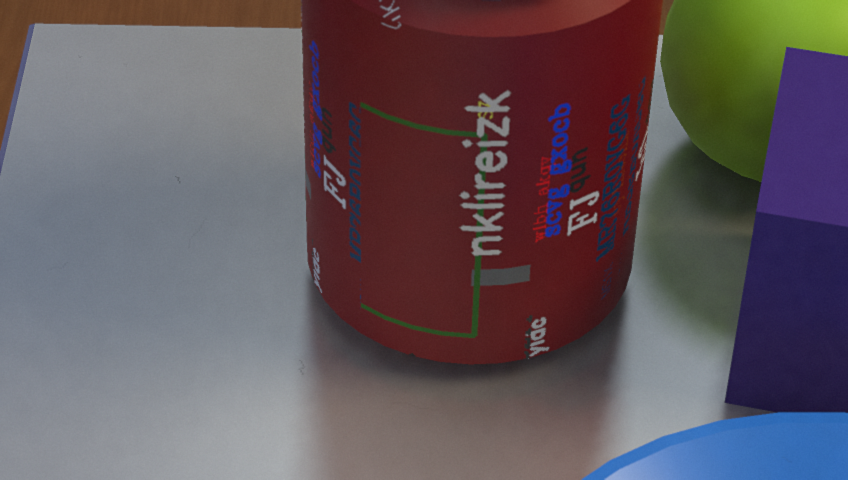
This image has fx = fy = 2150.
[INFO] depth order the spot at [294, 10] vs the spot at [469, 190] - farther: the spot at [294, 10]
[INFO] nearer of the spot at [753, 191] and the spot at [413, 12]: the spot at [413, 12]
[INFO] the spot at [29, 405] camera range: 47.5 centimeters
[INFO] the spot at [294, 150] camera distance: 54.1 centimeters
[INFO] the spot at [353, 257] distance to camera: 47.1 centimeters
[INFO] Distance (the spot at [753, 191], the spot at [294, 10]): 140.3 centimeters
